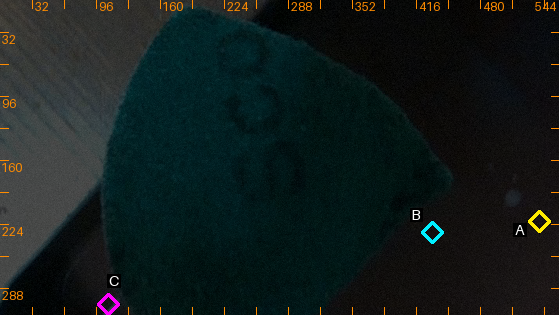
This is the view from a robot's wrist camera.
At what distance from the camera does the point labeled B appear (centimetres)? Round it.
~20 centimetres

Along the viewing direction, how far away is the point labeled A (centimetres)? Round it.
~21 centimetres

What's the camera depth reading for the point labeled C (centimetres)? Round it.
~19 centimetres

